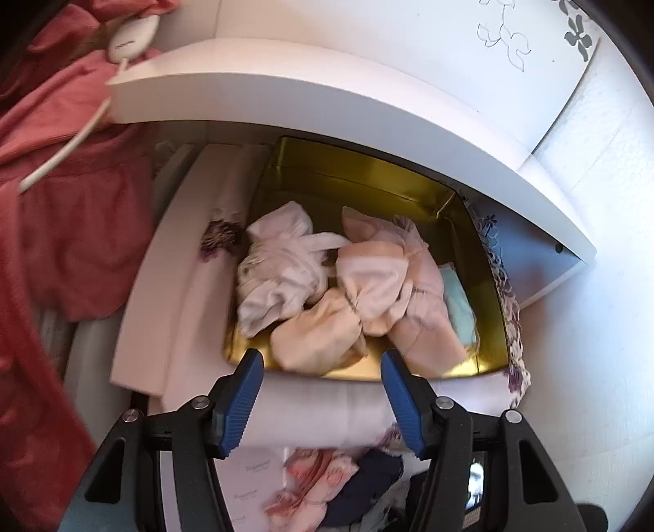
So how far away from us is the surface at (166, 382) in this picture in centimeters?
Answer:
18.0 centimetres.
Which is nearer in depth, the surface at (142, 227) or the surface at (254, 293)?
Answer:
The surface at (254, 293).
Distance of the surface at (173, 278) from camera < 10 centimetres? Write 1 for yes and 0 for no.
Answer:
0
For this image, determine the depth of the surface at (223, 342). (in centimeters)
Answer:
20.7 centimetres.
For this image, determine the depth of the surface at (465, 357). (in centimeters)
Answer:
18.9 centimetres.
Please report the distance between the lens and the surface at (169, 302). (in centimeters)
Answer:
21.5 centimetres.
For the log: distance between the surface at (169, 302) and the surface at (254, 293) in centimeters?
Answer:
10.8 centimetres.
